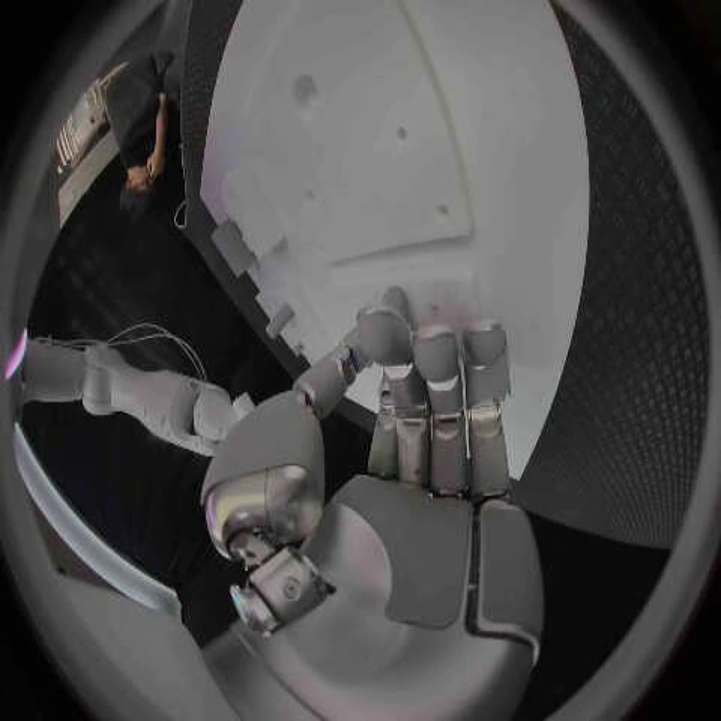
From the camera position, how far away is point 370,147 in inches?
2.85

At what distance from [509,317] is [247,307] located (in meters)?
0.523

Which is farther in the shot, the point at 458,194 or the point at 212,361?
the point at 212,361

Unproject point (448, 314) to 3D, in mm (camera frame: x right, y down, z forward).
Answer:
(48, -21, 109)

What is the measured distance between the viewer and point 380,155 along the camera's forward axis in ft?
0.238

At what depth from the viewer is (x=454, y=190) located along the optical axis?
2.60 inches

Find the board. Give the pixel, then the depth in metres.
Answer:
(452, 149), 0.056 metres

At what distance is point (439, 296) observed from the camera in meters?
0.105

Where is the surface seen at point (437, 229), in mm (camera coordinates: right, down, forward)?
(33, -48, 81)

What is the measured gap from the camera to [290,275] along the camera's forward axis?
0.205m

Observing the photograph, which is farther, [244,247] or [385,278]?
[244,247]

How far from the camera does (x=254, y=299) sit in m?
0.374

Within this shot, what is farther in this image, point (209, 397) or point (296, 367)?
point (296, 367)

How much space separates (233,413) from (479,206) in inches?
15.86

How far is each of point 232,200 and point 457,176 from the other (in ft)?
0.638

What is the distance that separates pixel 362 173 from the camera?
8.3 centimetres

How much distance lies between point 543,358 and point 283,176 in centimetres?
18.9

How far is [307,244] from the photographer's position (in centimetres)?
15.3
